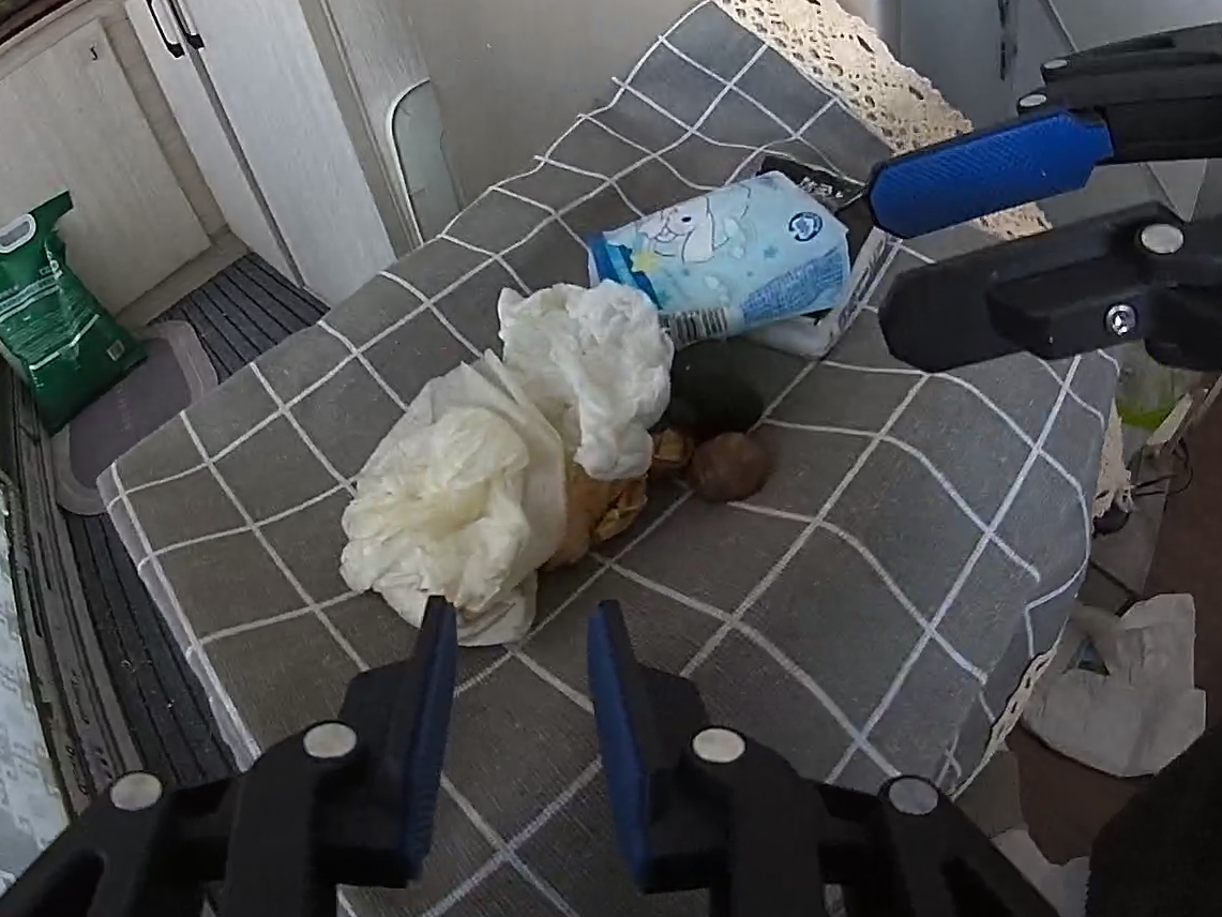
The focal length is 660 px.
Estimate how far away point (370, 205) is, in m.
0.612
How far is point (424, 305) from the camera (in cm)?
23.5
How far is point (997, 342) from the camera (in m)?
0.081
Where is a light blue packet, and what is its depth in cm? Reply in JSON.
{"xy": [742, 256], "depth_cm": 18.2}
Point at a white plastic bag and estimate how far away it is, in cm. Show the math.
Pixel: (588, 354)
Edges: (524, 388), (669, 374)
Size in pixels = √((669 − 524)² + (388 − 374)²) = 146 px
Real size ≈ 3.7 cm
Depth = focal length × real size / size in pixels = 660 × 3.7 / 146 = 16.7 cm
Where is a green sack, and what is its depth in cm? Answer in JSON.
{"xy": [71, 348], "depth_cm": 104.5}
